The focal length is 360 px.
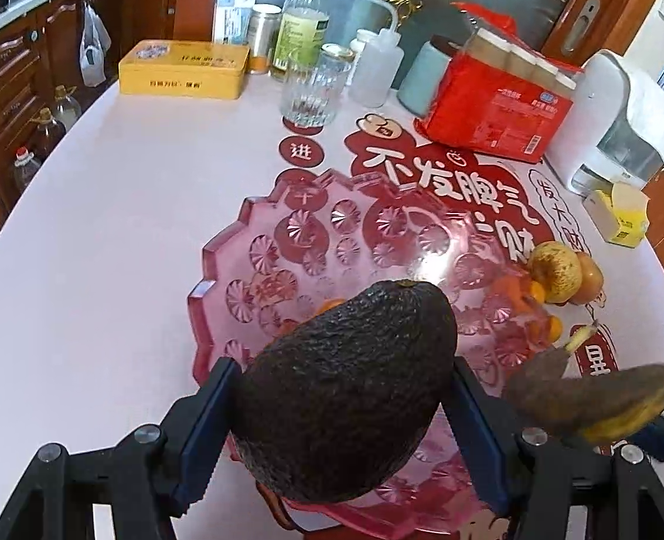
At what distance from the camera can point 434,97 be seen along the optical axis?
0.500 m

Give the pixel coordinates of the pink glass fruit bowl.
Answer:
[245,273]

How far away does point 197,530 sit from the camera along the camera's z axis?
177 millimetres

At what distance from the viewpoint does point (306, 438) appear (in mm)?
84

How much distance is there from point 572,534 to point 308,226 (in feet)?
1.296

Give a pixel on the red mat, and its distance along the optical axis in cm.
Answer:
(456, 191), 46.6 cm

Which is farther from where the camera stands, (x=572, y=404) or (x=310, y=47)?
(x=310, y=47)

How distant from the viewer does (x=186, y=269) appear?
289 mm

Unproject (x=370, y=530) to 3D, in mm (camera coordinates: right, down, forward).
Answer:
(19, 132, 148)

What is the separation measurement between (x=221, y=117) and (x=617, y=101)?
648 mm

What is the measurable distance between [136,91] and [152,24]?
1590mm

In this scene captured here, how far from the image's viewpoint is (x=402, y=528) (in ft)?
0.498

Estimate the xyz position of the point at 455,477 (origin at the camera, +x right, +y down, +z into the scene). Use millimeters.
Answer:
(80, 135, 198)

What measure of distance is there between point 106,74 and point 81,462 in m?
1.837

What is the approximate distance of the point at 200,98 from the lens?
443 millimetres

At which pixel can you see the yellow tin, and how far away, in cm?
(184, 70), 40.9 cm

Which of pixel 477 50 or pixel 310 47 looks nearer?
pixel 477 50

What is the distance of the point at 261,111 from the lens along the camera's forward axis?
17.92 inches

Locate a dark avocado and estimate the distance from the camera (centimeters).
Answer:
[347, 390], 8.6 centimeters

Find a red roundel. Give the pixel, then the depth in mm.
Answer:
[302,151], 423 mm

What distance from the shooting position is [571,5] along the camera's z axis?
448 mm
